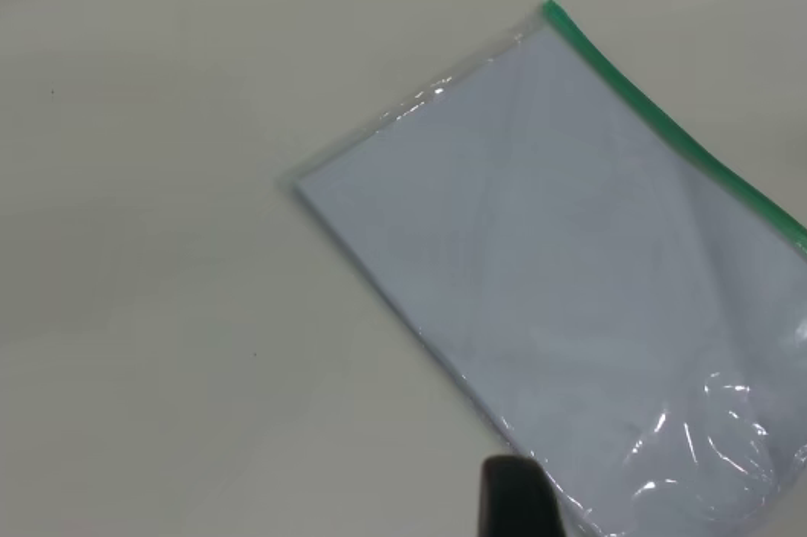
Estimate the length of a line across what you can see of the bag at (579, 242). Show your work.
Actual size: about 31.4 cm
Endpoints: (441, 79), (786, 486)
Size in the image = sqrt((786 - 441)^2 + (486 - 79)^2) = 534 px
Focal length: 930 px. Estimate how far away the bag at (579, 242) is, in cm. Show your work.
Depth = focal length * actual size / size in the image = 930 * 31.4 / 534 = 54.7 cm
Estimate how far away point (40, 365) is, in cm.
48.5
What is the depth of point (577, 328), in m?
0.543
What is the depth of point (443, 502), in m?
0.492
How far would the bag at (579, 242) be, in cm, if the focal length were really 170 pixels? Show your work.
Depth = focal length * actual size / size in the image = 170 * 31.4 / 534 = 10.0 cm
